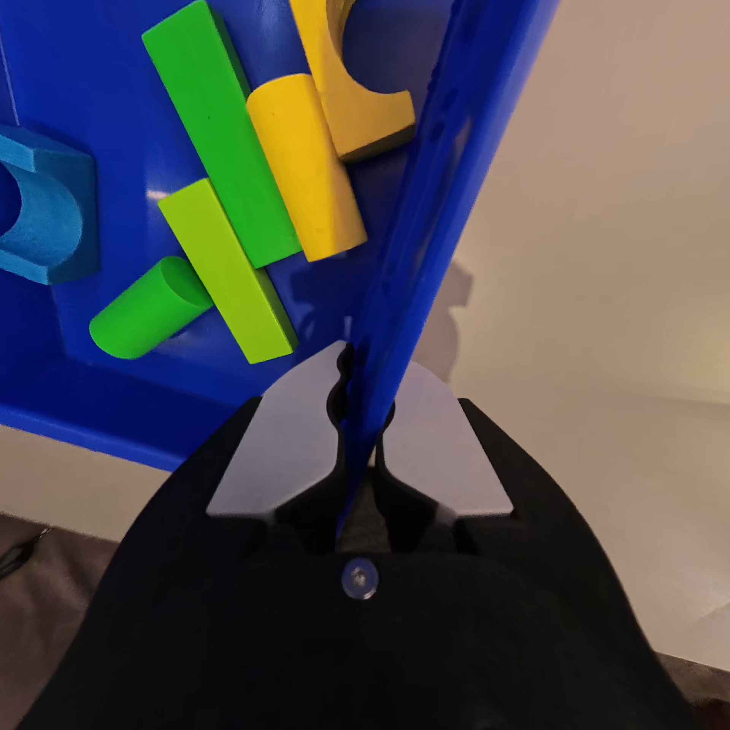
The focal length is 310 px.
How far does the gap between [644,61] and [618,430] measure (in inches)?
7.24

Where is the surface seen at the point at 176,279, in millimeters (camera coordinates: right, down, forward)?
(-93, -42, 151)

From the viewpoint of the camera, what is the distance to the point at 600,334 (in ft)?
0.55

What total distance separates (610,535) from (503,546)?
0.26 m

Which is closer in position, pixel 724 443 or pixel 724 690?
pixel 724 443

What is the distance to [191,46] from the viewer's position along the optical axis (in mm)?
115

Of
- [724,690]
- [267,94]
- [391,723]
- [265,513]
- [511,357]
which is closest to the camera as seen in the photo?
[391,723]

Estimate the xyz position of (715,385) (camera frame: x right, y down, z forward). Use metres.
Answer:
(0.200, 0.012, 0.175)

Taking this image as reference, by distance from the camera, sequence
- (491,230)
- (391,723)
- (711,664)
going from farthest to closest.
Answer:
1. (711,664)
2. (491,230)
3. (391,723)

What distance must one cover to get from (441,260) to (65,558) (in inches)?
20.45

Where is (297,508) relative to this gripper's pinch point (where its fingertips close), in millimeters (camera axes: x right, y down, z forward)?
(-13, 38, -79)

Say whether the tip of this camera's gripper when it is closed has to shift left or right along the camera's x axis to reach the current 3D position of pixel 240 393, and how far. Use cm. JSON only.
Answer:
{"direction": "left", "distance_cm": 8.2}

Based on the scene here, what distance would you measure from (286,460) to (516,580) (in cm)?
5.2

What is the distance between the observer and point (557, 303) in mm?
163

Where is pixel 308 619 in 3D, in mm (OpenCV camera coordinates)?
(-8, 38, 46)

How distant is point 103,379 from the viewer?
0.20 m

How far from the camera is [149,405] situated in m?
0.19

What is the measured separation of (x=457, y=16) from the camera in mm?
101

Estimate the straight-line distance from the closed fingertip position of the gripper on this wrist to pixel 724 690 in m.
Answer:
3.00

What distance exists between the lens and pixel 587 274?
15.4 cm

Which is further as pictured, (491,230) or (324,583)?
(491,230)

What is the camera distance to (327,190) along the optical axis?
123 millimetres

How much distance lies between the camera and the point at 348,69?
0.411 feet

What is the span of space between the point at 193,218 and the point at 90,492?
11.26 inches

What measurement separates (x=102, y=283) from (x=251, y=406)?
158mm

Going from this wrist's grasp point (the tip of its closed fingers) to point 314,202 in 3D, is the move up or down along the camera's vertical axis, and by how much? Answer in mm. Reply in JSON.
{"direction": "up", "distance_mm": 59}

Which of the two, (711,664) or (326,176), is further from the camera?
(711,664)
